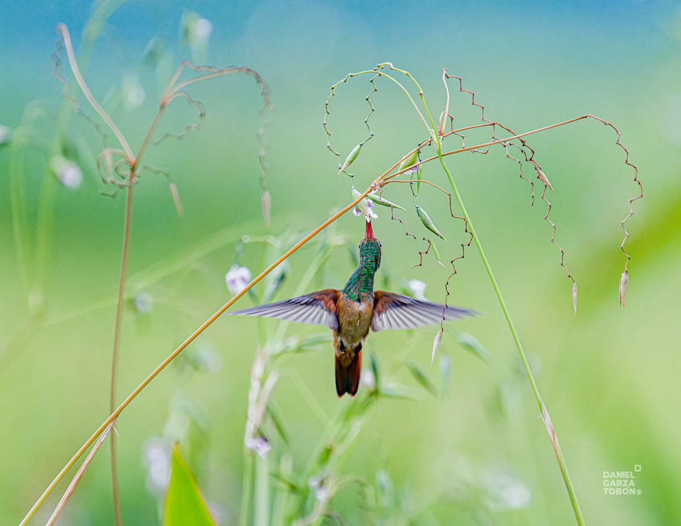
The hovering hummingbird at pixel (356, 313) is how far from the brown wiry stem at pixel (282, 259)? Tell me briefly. About 11 cm.
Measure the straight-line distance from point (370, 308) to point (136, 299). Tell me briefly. roughly 19 cm
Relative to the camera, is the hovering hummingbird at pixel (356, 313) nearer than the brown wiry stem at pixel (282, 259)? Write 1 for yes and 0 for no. 0
